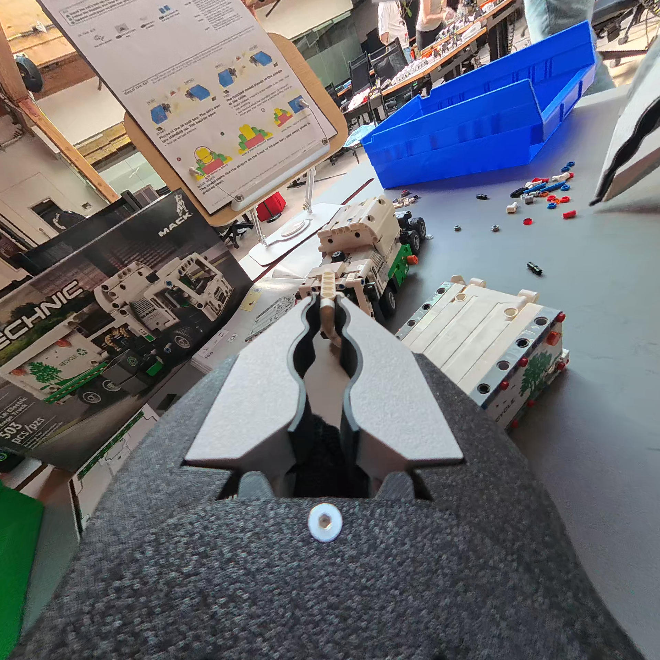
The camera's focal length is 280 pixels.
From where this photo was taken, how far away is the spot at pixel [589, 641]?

39 millimetres

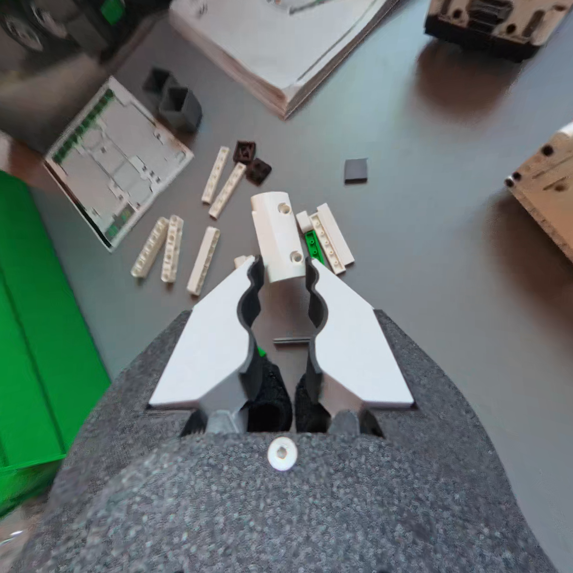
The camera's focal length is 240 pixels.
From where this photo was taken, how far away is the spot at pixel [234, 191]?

198 millimetres

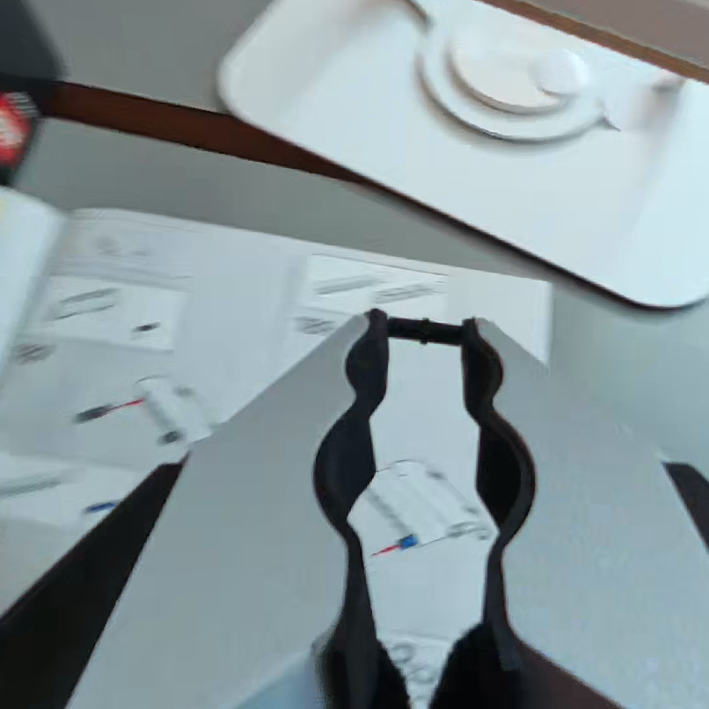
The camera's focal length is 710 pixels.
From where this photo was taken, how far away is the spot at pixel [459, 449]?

242 millimetres

